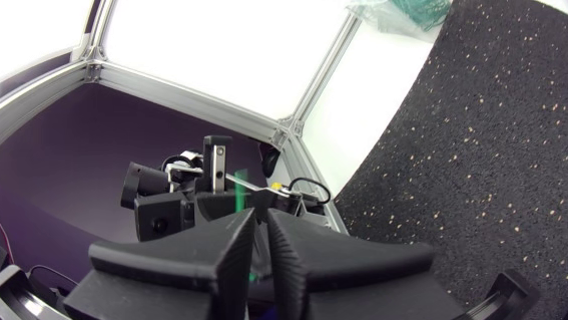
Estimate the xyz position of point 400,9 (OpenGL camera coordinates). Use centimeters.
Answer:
(21.2, 25.9, -29.7)

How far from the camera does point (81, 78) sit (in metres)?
0.464

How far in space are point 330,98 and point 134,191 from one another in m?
0.592

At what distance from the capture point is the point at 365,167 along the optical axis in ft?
1.471

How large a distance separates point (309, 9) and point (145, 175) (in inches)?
26.41

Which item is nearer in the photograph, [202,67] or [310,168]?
[310,168]

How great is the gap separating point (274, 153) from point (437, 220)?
25.86 inches

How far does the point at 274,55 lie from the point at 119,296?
740mm

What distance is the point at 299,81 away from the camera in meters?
0.740

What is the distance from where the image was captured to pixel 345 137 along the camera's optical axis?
55.5 cm

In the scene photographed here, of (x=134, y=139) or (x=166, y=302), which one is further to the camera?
(x=134, y=139)

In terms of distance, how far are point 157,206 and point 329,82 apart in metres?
0.652

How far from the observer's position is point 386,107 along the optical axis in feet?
1.472

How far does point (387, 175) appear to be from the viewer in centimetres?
39.0

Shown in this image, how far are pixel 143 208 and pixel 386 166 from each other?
39.1 centimetres

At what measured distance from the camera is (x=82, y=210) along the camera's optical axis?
0.986 metres

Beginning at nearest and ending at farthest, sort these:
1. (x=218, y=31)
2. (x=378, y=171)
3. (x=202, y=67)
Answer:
1. (x=378, y=171)
2. (x=218, y=31)
3. (x=202, y=67)

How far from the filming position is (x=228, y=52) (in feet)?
2.106

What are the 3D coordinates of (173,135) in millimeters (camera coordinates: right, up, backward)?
(-1003, 217, -1902)

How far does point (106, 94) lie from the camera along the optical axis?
1.729 metres

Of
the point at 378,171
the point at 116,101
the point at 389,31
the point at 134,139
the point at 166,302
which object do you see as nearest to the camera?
the point at 166,302

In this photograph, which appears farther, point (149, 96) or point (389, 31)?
point (149, 96)

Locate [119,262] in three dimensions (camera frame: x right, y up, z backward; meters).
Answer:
(-0.033, -0.022, -0.034)
